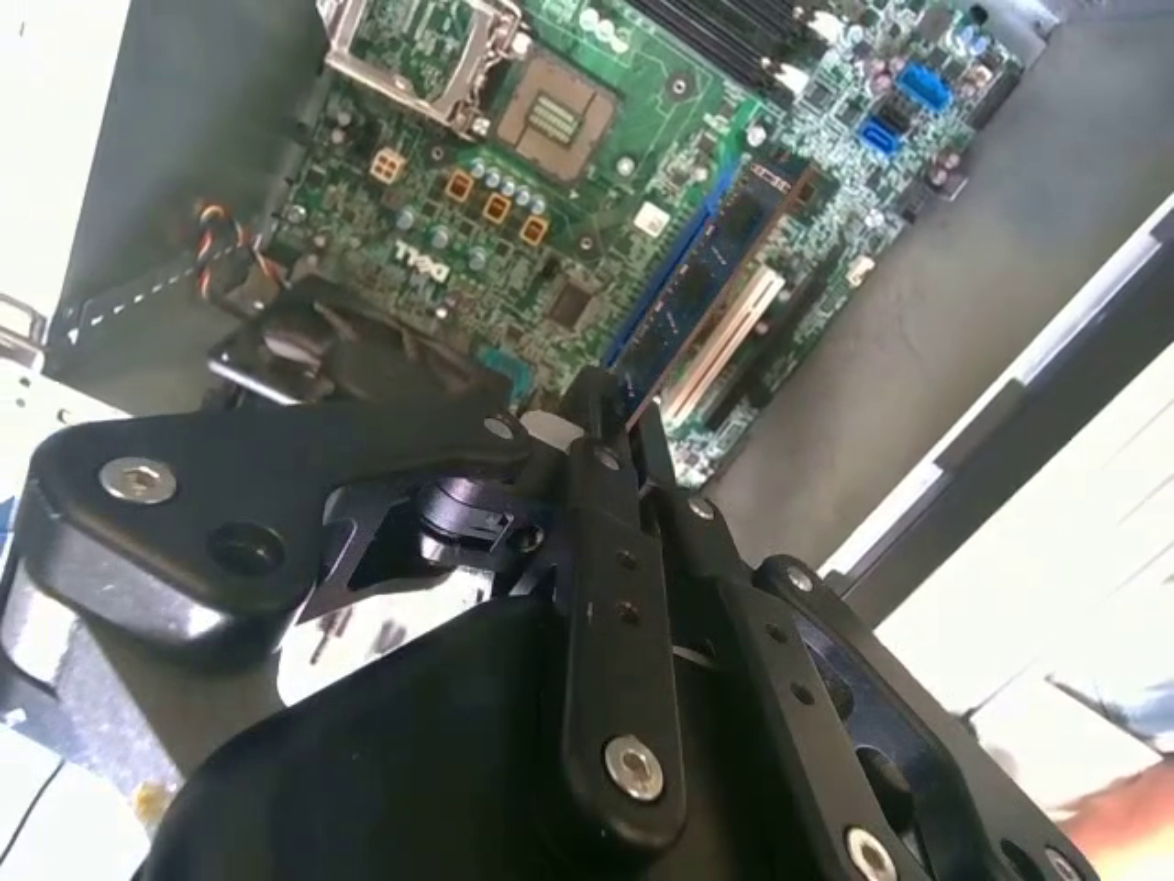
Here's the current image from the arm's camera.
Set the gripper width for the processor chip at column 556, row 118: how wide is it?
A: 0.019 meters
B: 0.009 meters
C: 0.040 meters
C
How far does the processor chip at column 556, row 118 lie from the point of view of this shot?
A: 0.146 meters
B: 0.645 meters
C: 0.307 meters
C
